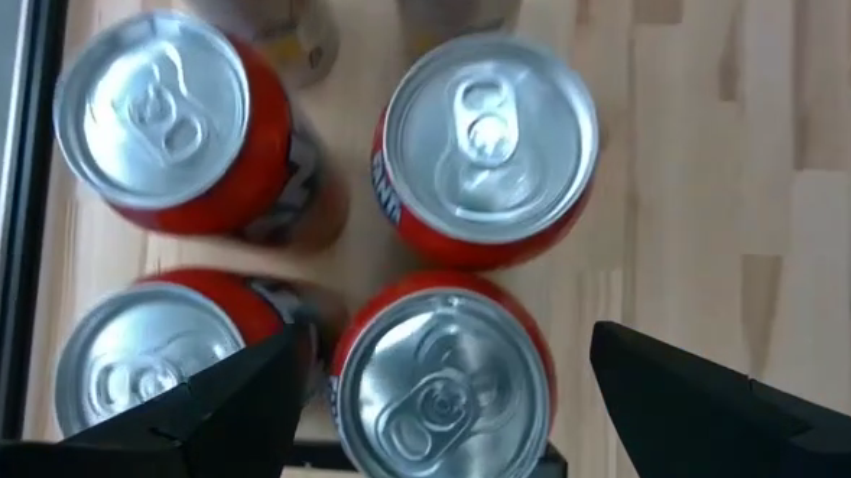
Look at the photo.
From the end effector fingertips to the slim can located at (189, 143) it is 0.086 m.
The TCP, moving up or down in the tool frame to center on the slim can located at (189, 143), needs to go 0.043 m up.
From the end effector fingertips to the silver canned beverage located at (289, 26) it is 0.160 m.
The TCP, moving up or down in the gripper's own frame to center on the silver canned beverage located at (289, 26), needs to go 0.082 m up.
